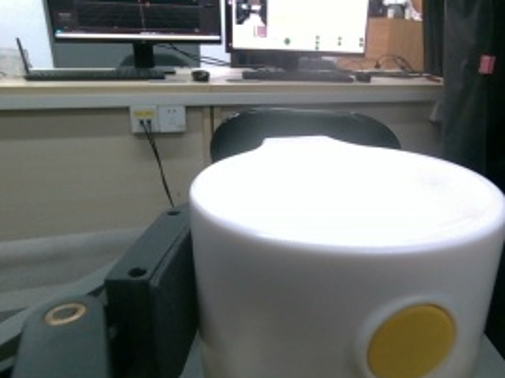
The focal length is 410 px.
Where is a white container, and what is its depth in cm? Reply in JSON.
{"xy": [350, 233], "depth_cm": 5.8}
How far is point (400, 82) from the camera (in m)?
1.65
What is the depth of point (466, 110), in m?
1.32
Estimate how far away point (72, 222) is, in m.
1.37
